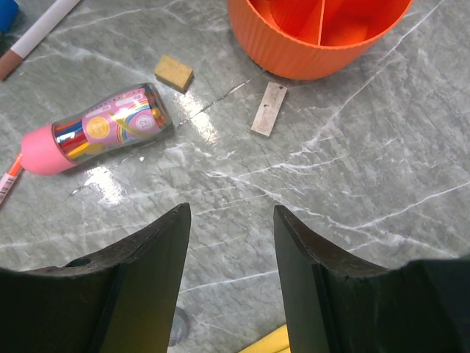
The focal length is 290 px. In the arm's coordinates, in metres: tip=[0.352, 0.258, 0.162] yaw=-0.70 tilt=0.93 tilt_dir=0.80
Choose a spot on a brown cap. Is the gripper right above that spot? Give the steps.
Brown cap: pixel (13, 60)
Spot straight below the gripper: (223, 200)
Error right in the image ≈ -0.203 m
Error up in the image ≈ 0.134 m
Image right, in the arm's axes = (cos(yaw), sin(yaw)) = (cos(-0.70), sin(-0.70)) = (0.765, -0.644)
Image up, in the arm's axes = (-sin(yaw), cos(yaw)) = (0.644, 0.765)
Move = error right * image right + error up * image up = -0.203 * (0.765, -0.644) + 0.134 * (0.644, 0.765) = (-0.069, 0.233) m
Target = tip + move = (0.352, 0.258) + (-0.069, 0.233) = (0.283, 0.491) m
Distance to move = sqrt((-0.069)^2 + 0.233^2) = 0.243 m
Lined up (within 0.02 m)? 0.243 >= 0.02, so no
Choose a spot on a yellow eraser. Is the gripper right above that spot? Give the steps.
Yellow eraser: pixel (170, 71)
Spot straight below the gripper: (223, 200)
Error right in the image ≈ -0.054 m
Error up in the image ≈ 0.126 m
Image right, in the arm's axes = (cos(yaw), sin(yaw)) = (cos(-0.70), sin(-0.70)) = (0.765, -0.644)
Image up, in the arm's axes = (-sin(yaw), cos(yaw)) = (0.644, 0.765)
Move = error right * image right + error up * image up = -0.054 * (0.765, -0.644) + 0.126 * (0.644, 0.765) = (0.040, 0.131) m
Target = tip + move = (0.352, 0.258) + (0.040, 0.131) = (0.392, 0.389) m
Distance to move = sqrt(0.040^2 + 0.131^2) = 0.137 m
Lined up (within 0.02 m)? 0.137 >= 0.02, so no
